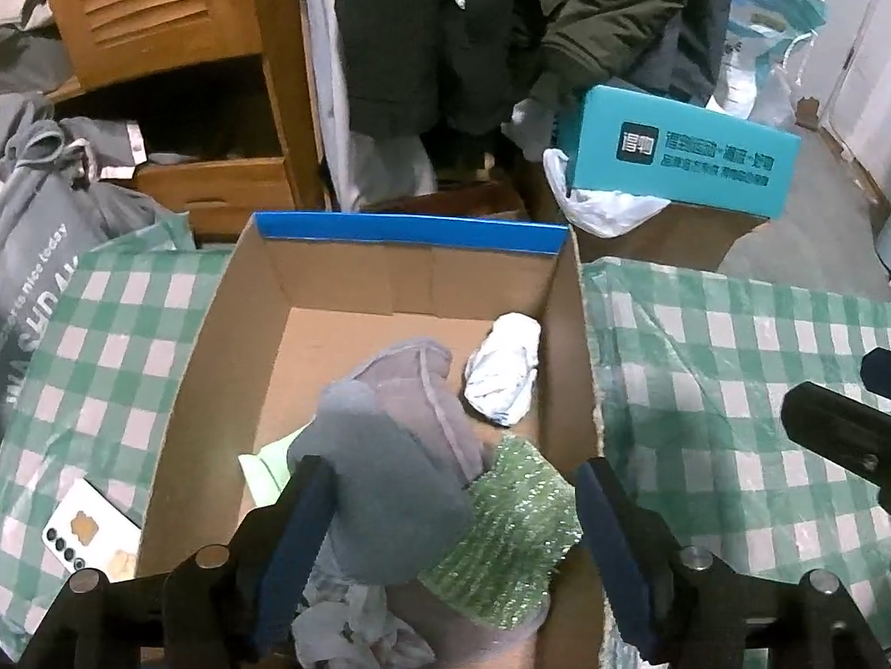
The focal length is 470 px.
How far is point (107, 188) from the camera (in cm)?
70.2
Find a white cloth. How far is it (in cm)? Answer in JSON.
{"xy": [499, 372], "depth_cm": 31.0}
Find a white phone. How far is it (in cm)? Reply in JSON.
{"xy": [86, 532], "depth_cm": 27.3}
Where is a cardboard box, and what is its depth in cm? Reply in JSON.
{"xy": [628, 140], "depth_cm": 51.3}
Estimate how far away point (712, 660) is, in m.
0.049
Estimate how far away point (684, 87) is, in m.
0.499
